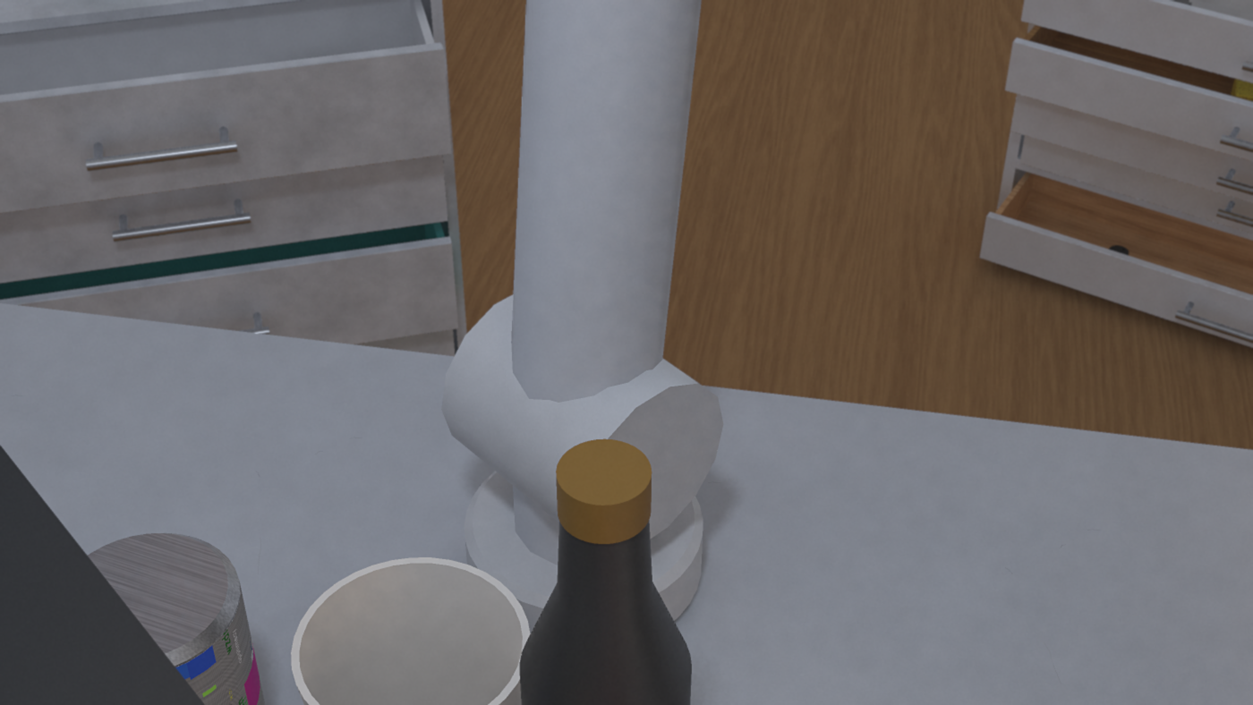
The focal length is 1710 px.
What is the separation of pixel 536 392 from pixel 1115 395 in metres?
1.605

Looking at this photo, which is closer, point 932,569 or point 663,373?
point 663,373

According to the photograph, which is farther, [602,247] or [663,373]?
[663,373]

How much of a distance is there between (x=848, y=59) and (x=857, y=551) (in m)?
2.099

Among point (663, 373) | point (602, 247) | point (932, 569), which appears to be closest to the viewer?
point (602, 247)

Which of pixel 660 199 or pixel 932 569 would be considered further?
pixel 932 569

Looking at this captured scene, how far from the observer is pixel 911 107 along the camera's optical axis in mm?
2712

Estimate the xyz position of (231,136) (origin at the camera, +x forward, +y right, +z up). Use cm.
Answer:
(157.1, -36.3, 19.9)

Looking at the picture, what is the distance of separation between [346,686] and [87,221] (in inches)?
43.64

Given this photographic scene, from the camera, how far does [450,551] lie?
827mm

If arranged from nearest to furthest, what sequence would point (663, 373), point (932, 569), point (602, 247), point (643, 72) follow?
point (643, 72)
point (602, 247)
point (663, 373)
point (932, 569)

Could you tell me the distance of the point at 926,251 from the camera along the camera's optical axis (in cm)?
241.6

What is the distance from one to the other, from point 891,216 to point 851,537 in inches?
66.69

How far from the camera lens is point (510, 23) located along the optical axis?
114.92 inches

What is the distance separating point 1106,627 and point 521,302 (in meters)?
0.316

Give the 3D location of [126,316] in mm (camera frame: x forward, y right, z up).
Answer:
(1734, -507, 37)

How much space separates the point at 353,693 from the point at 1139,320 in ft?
5.924

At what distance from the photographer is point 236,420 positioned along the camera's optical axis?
0.899 metres

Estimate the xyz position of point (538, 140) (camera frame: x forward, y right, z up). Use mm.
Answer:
(652, -34, 81)

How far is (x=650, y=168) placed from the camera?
2.138 ft

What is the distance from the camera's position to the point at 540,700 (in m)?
0.578

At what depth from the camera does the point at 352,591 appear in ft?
2.187

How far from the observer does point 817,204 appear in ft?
8.220
